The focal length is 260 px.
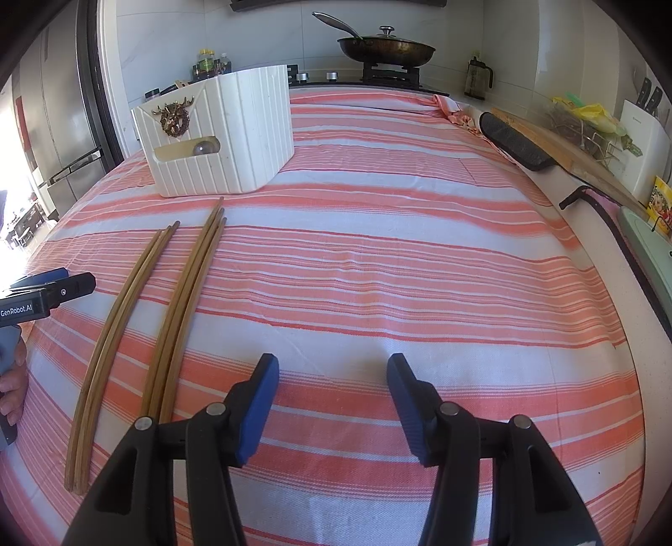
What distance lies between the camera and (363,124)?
38.4 cm

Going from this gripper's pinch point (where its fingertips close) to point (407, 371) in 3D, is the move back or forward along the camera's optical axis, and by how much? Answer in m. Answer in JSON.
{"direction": "back", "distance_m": 0.031}

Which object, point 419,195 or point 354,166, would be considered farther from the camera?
point 354,166

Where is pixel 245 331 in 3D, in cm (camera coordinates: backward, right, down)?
(-13.6, -4.8, 2.3)

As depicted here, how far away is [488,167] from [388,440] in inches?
13.11

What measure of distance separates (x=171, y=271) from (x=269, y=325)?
0.097 m

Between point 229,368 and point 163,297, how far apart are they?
7.8 centimetres

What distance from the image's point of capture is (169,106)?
6.24 inches

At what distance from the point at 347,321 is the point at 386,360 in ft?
0.099

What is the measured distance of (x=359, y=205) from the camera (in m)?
0.209

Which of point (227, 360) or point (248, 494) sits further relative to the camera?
point (227, 360)

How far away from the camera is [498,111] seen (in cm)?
33.0

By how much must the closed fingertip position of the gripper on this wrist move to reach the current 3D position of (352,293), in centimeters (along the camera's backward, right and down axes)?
(-2.2, 1.1, -3.5)

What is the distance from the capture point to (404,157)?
0.909 ft

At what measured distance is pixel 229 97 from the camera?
0.517 feet

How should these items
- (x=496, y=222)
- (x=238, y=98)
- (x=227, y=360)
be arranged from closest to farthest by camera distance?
(x=227, y=360)
(x=238, y=98)
(x=496, y=222)

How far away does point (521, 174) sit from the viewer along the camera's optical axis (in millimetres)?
272

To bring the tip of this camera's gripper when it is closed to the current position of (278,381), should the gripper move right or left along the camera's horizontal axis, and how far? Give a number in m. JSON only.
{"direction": "left", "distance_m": 0.026}

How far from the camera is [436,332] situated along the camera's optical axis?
0.132 m

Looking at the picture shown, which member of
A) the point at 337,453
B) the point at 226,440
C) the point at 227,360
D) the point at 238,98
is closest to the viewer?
the point at 226,440

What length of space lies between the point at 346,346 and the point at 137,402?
0.124 m

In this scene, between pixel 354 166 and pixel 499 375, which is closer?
pixel 499 375

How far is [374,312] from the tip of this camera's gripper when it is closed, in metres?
0.036

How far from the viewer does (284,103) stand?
0.743 feet

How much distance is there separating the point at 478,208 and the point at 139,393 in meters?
0.299

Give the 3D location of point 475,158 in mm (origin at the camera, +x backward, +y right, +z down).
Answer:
(-285, 201, -185)

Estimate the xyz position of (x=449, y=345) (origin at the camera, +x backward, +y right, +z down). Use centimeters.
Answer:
(-12.6, 6.3, 3.0)
